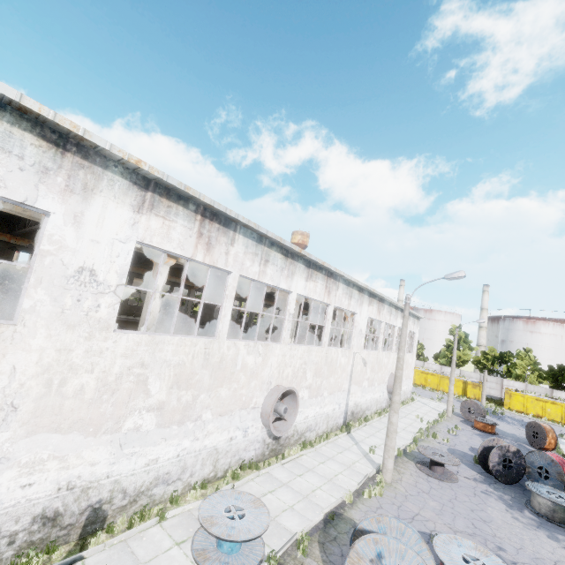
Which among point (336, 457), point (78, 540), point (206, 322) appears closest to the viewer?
point (78, 540)

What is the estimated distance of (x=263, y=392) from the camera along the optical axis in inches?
505

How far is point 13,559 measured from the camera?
6.41 metres

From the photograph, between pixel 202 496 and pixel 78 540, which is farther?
pixel 202 496

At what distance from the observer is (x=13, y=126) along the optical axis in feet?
19.7

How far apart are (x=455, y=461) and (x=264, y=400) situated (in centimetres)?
1105

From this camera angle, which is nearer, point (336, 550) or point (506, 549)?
point (336, 550)

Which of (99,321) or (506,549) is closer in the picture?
(99,321)

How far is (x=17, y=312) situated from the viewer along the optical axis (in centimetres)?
633

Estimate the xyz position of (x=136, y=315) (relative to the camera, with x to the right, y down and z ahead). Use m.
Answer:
(-13.53, 3.07, 26.16)

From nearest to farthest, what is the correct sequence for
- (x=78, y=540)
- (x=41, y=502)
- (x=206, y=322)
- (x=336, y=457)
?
1. (x=41, y=502)
2. (x=78, y=540)
3. (x=336, y=457)
4. (x=206, y=322)

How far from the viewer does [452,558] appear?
26.0 ft

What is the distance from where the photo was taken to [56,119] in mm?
6199

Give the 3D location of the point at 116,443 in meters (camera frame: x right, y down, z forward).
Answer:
(-4.70, 4.55, 7.98)

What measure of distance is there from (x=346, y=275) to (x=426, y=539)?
12.3 metres

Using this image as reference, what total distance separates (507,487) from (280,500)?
13.1 m

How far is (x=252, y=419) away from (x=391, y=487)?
23.3 ft

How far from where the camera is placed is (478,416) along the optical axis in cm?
2794

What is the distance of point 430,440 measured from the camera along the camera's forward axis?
20.2 meters

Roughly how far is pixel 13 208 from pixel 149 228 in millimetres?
3881

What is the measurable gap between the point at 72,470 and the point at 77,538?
73.5 inches

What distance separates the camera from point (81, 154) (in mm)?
6961

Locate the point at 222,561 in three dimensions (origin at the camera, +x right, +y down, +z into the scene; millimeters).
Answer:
(-1571, 7368, 7449)
